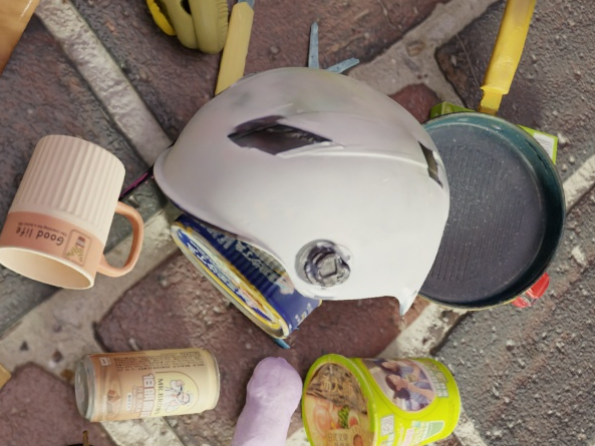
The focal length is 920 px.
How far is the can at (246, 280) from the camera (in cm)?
83.1
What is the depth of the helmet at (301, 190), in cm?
77.9
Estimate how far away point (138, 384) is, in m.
0.77
